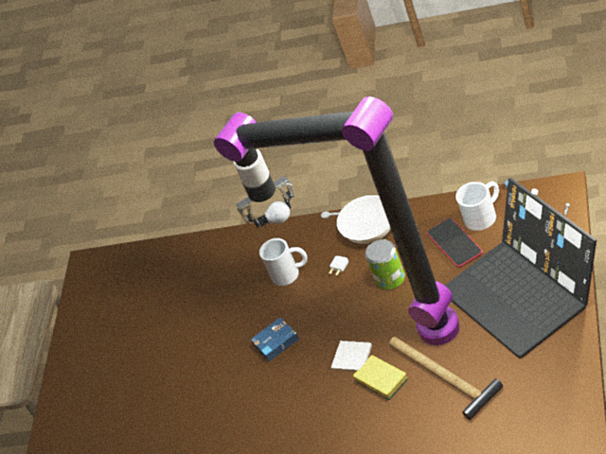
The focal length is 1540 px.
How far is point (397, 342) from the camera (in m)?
3.613
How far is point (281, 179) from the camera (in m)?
3.589
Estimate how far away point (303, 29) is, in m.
5.601
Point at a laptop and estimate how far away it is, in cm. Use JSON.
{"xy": [528, 274], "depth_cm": 365.5}
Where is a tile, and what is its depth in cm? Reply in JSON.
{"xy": [351, 356], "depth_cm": 364.8}
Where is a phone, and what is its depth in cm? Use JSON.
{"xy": [454, 242], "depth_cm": 379.7}
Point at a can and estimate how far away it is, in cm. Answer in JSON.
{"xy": [384, 264], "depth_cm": 369.5}
